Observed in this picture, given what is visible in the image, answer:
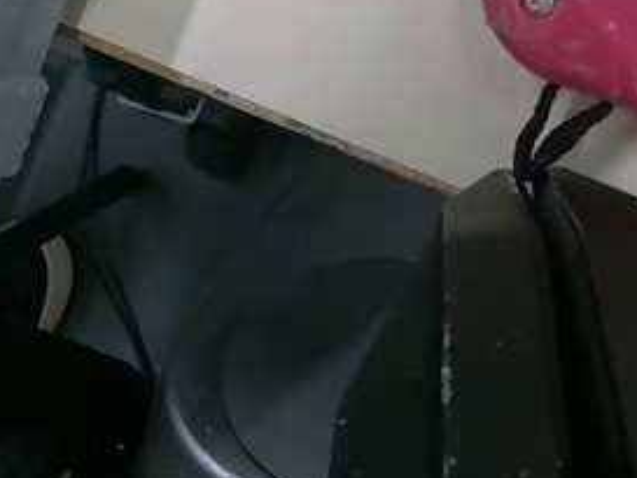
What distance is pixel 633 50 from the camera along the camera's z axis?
86 mm

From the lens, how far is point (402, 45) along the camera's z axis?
0.102 meters

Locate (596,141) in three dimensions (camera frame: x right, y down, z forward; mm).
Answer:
(31, -11, 98)

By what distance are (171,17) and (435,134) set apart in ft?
0.116

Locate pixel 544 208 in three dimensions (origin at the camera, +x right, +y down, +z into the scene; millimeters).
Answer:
(23, -3, 89)

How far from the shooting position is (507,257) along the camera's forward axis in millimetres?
78

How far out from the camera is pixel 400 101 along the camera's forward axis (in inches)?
4.02

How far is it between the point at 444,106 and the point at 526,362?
44 mm

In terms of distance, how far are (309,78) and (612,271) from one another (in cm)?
4.7

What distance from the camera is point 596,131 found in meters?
0.098

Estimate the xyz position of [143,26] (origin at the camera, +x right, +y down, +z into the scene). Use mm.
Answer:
(-21, -26, 112)

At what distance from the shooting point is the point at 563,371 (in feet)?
0.227

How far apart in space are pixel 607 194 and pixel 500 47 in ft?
0.071

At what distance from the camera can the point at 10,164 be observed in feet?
0.387

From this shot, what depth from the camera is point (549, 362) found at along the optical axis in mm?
63

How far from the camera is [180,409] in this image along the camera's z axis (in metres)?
0.222
